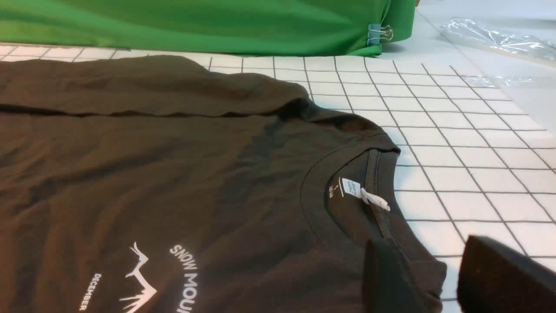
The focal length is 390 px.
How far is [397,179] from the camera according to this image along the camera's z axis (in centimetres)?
39.5

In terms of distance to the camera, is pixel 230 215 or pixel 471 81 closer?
pixel 230 215

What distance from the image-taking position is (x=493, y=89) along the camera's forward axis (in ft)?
1.914

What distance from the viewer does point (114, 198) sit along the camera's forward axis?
34.6 cm

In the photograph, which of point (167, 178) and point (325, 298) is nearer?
point (325, 298)

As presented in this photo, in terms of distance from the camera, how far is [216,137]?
43.3cm

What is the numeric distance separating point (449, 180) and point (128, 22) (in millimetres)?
520

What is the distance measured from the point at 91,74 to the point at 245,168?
27.7cm

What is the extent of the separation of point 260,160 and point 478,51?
0.529 meters

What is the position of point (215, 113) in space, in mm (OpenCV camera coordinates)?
(-84, -60, 471)

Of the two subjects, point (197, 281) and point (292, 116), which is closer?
point (197, 281)

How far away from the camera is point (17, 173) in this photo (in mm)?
363

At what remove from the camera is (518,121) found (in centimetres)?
50.6

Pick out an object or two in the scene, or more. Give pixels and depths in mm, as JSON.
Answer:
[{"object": "collar", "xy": [347, 156], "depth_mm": 403}, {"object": "binder clip", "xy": [378, 34], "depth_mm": 646}]

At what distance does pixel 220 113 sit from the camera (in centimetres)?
47.1

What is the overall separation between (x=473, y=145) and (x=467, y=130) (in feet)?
0.117

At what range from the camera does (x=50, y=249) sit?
297 mm

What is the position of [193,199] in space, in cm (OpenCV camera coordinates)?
(-8.2, 3.2, 35.0)
